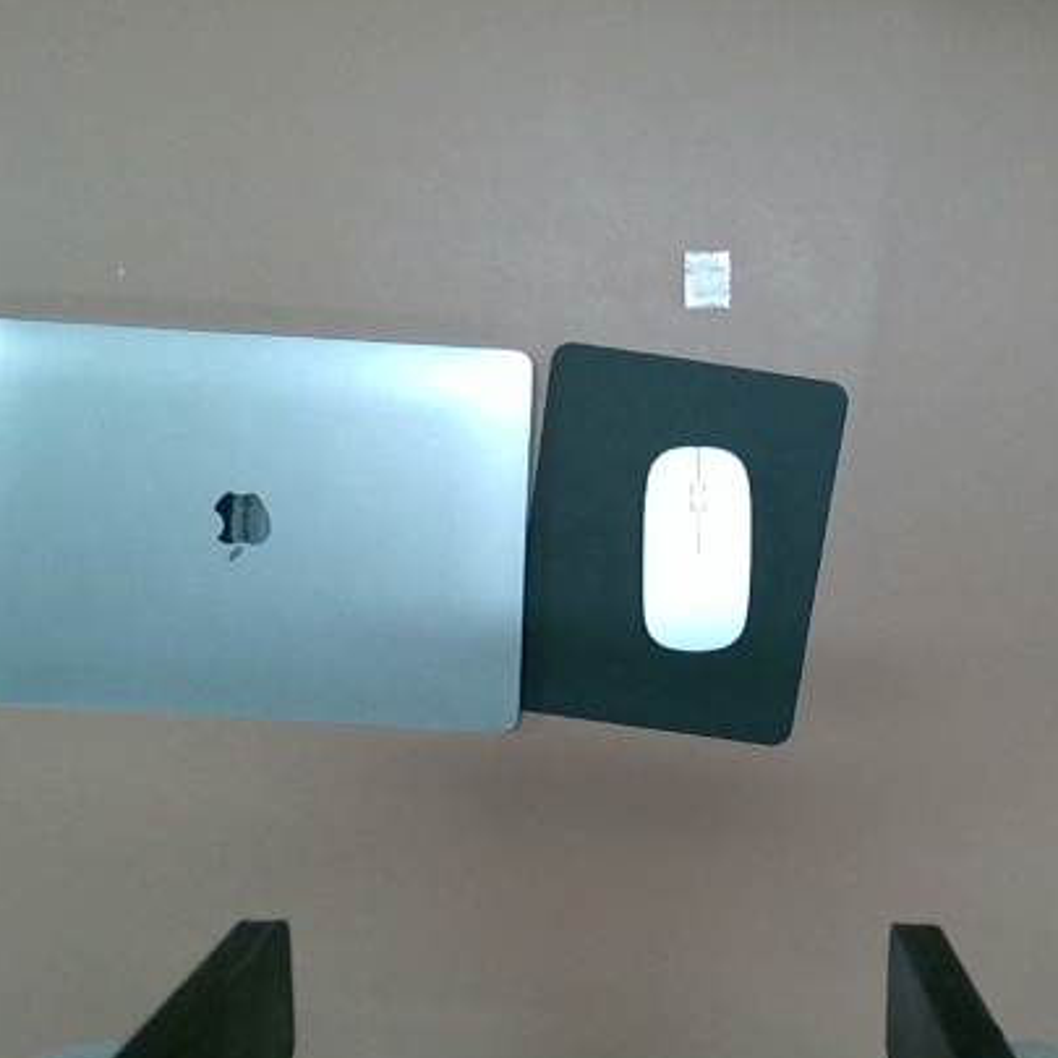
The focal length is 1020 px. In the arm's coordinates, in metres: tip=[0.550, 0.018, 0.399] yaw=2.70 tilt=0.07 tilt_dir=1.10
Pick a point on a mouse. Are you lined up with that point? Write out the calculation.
Mouse: pixel (698, 547)
Spot straight below the gripper: (639, 560)
Gap right in the picture ≈ 0.033 m
Gap up in the picture ≈ 0.007 m
Picture right, in the arm's axes = (cos(yaw), sin(yaw)) = (cos(2.70), sin(2.70)) = (-0.904, 0.427)
Picture up, in the arm's axes = (-sin(yaw), cos(yaw)) = (-0.427, -0.904)
Move = gap right · picture right + gap up · picture up = 0.033 · (-0.904, 0.427) + 0.007 · (-0.427, -0.904) = (-0.033, 0.008) m
Goal = tip + move = (0.550, 0.018) + (-0.033, 0.008) = (0.517, 0.026) m
Length of the move = √((-0.033)² + 0.008²) = 0.034 m
Lined up (within 0.02 m)? 0.034 ≥ 0.02, so no
